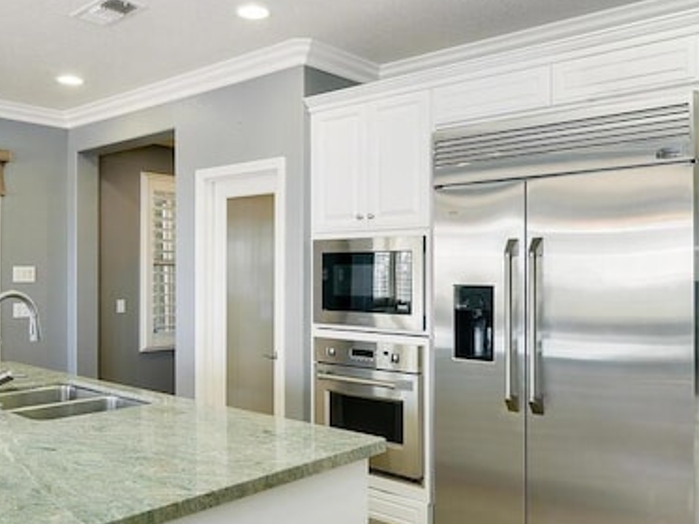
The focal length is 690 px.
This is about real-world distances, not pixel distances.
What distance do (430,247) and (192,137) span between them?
2.00 meters

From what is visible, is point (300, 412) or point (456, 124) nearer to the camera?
point (456, 124)

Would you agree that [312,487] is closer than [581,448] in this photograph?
Yes

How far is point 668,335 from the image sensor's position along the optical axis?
2.58 metres

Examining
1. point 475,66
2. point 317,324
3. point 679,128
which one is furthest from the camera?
point 317,324

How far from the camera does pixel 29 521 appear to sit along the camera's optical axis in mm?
1299

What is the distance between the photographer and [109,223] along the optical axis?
5.73m

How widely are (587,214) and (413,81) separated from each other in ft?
3.77

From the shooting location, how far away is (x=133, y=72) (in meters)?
4.41

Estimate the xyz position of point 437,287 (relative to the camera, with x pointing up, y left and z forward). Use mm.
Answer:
(-121, -417, 3282)

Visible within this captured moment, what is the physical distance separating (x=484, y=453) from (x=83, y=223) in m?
3.81

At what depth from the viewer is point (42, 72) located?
14.4 feet

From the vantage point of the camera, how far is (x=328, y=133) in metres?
3.78

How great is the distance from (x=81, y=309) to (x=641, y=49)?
4.41 meters

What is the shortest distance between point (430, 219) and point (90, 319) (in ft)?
10.9

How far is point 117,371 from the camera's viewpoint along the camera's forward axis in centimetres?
573

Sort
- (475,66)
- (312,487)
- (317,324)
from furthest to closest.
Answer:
(317,324) → (475,66) → (312,487)

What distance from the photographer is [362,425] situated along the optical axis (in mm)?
3608

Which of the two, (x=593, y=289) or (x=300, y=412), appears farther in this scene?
(x=300, y=412)

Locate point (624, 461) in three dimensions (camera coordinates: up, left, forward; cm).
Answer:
(-78, -107, 269)

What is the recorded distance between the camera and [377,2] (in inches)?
129

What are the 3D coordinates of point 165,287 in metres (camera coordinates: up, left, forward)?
(-0.22, 1.60, 6.04)

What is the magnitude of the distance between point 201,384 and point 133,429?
2.45 m
